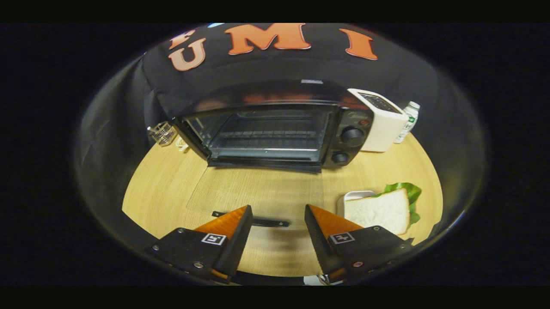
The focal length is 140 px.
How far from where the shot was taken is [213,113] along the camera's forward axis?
8.22 inches

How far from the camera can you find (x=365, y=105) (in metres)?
0.17

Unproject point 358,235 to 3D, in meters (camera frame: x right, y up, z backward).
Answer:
(0.054, -0.058, -0.070)

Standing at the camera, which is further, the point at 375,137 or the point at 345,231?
the point at 375,137

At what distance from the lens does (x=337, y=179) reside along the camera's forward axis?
0.975 ft

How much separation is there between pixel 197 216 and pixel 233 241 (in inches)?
10.87

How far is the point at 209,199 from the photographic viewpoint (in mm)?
307

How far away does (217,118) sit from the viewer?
13.40 inches

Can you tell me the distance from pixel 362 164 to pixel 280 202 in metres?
0.23

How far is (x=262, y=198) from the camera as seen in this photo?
29.6cm

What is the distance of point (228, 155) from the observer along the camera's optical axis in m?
0.34

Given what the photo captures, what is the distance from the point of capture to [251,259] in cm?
21.3

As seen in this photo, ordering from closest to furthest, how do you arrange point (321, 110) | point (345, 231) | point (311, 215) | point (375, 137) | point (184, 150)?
point (345, 231), point (311, 215), point (321, 110), point (375, 137), point (184, 150)

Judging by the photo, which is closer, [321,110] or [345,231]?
[345,231]

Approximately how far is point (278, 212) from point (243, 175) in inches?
5.24

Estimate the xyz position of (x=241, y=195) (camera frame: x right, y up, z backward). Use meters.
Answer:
(-0.085, -0.093, -0.307)

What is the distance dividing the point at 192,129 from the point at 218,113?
4.25 inches
